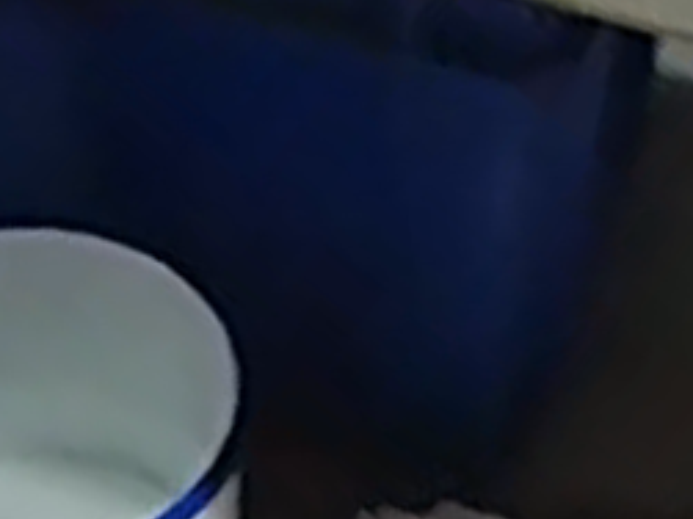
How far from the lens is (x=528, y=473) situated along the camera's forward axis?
56.3cm

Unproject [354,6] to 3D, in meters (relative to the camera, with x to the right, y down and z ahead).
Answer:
(0.002, -0.054, 0.472)

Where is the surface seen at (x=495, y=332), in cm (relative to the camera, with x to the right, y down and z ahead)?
(3.7, 1.8, 54.6)

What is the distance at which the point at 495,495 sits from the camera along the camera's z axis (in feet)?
1.847

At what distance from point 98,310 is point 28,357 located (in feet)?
0.067

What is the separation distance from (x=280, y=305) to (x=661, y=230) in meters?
0.148

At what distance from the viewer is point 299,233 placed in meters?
0.512

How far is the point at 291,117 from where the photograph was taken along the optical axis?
1.615 feet

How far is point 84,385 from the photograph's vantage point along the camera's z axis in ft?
1.747

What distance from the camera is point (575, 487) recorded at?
0.562 metres

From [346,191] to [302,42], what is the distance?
0.041m

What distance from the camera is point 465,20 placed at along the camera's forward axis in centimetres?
47.9

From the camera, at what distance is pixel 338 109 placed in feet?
1.609

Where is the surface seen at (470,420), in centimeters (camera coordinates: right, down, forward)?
(3.2, 4.1, 55.6)

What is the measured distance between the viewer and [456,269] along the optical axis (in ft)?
1.710
